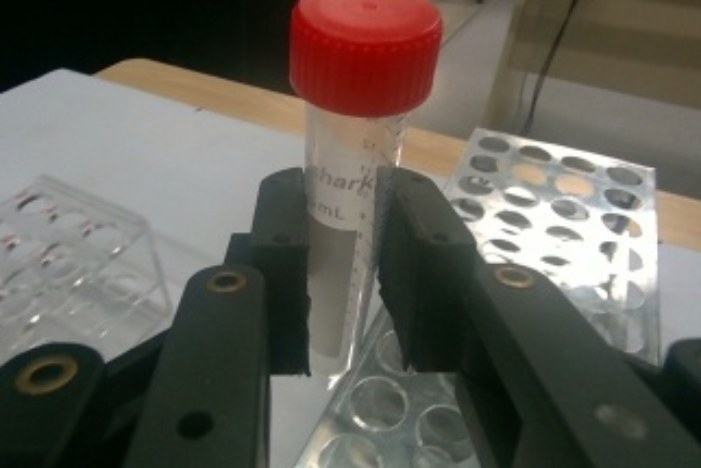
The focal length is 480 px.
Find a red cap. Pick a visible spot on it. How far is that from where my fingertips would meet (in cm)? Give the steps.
Where the fingertips would meet: at (346, 240), depth ≈ 11.2 cm
Red cap: at (364, 25), depth ≈ 5.9 cm
Ahead = object depth − fingertip depth = 5.9 − 11.2 = -5.3 cm
Right of the fingertips ≈ -0.2 cm
Down from the fingertips ≈ -3.0 cm
Total distance = √(ahead² + right² + down²) = √((-5.3)² + (-0.2)² + (-3.0)²) = 6.1 cm
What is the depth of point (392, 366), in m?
0.170
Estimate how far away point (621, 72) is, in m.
1.278
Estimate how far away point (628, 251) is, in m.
0.216
